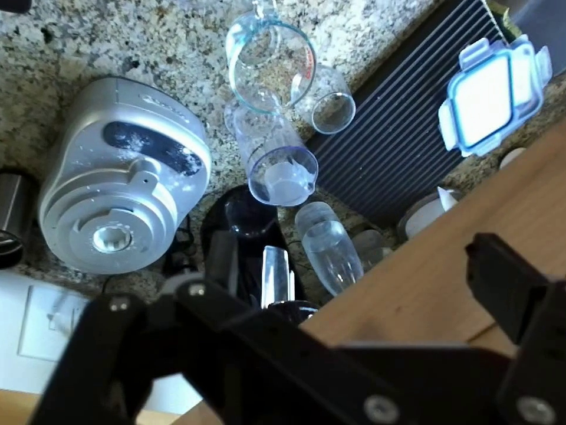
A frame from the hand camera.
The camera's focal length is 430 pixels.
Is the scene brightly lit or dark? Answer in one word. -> Bright
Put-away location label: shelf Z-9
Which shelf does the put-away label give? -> Shelf Z-9
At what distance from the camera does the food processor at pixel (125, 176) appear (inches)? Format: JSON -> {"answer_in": 21.8}
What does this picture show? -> It shows a kitchen counter with a silver appliance base, clear containers and a dark ridged surface, seen past a black gripper.
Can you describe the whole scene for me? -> A speckled stone countertop holds a silver appliance base, several clear containers, and a dark ridged mat or rack. A clear container with blue edges sits on the ridged surface, and a light wooden surface cuts across the lower right. Black gripper parts fill much of the bottom of the view.
